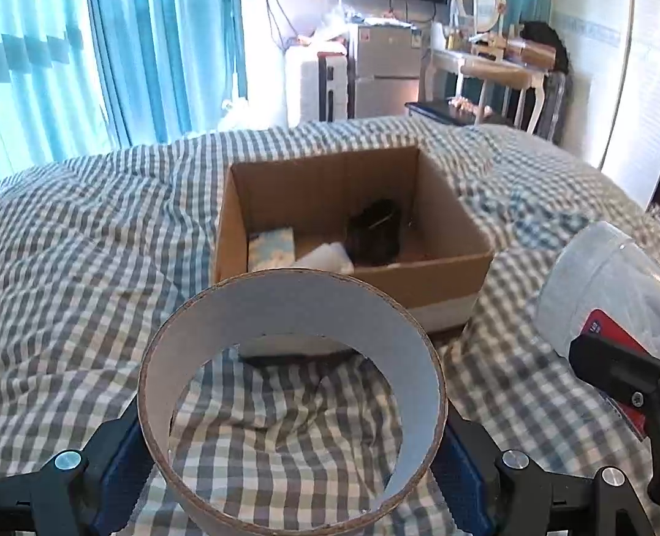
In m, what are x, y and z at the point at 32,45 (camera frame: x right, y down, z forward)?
(-1.156, -0.938, 0.963)

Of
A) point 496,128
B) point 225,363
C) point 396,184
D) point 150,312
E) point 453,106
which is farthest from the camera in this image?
point 453,106

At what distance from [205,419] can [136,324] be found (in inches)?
4.89

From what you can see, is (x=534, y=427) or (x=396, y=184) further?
(x=396, y=184)

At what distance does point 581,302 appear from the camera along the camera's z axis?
124 millimetres

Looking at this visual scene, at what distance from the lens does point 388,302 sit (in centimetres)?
11.4

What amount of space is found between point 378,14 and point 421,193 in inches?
83.92

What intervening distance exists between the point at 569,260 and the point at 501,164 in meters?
0.610

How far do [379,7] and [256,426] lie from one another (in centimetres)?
241.4

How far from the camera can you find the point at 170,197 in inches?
20.55

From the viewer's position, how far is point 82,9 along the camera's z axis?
1417 mm

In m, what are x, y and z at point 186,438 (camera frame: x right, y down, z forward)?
(-0.097, 0.117, 0.227)

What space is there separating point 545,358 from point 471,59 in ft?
6.768

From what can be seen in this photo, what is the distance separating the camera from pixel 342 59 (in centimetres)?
173.8

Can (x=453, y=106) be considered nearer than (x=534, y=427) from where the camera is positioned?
No

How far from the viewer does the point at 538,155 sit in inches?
25.17

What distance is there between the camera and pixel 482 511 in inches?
2.42

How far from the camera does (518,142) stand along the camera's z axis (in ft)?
2.336

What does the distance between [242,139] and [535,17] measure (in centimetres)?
277.0

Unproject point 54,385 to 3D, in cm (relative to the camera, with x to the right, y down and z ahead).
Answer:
(-19.7, 8.3, 21.0)

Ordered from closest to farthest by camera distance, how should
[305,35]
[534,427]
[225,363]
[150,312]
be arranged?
[534,427] → [225,363] → [150,312] → [305,35]

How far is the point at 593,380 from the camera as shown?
0.358 ft

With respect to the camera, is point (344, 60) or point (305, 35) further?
point (305, 35)
